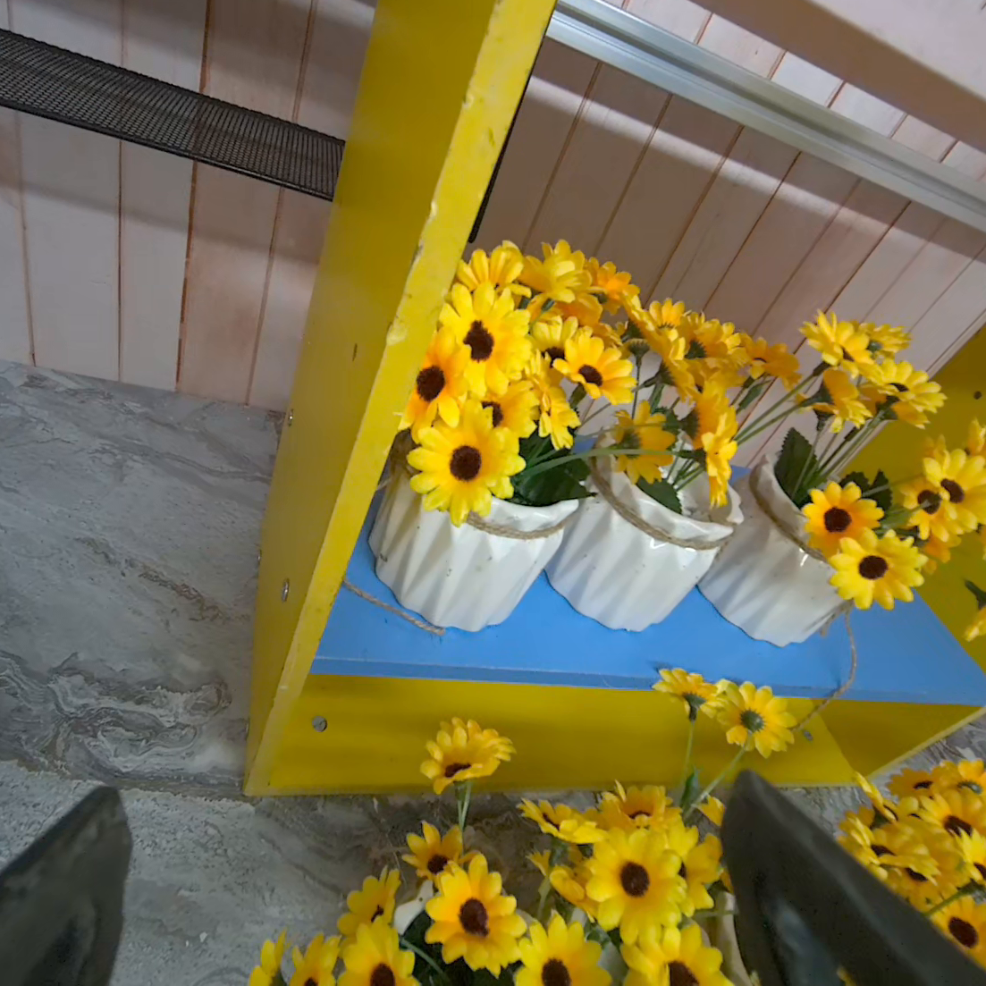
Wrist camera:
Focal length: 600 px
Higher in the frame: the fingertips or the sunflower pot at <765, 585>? the sunflower pot at <765, 585>
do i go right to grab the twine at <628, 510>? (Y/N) Y
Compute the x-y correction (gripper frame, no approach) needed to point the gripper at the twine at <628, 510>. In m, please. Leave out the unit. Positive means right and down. [0.102, 0.068]
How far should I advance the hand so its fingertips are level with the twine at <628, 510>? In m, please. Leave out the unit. 0.196
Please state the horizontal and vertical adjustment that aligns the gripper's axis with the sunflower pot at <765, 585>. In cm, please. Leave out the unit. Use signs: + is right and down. [20.1, 13.3]
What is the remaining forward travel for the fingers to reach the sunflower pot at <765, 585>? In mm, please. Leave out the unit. 223
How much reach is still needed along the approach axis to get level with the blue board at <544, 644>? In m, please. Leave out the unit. 0.179
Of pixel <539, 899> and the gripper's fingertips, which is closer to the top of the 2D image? the gripper's fingertips
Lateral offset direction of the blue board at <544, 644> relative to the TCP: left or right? right
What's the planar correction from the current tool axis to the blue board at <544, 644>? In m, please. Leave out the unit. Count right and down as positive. [0.062, 0.134]
